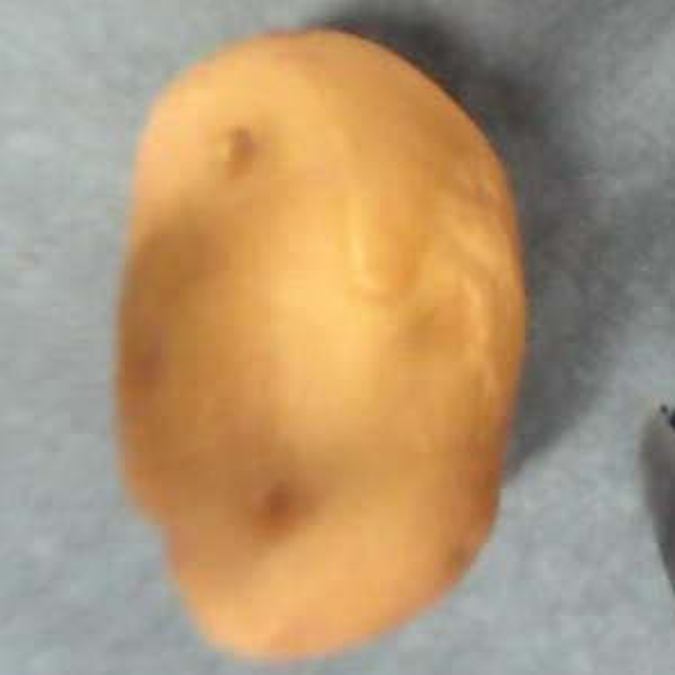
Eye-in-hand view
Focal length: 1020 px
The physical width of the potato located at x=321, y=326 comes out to 0.056 metres.
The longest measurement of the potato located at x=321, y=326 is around 0.085 metres.
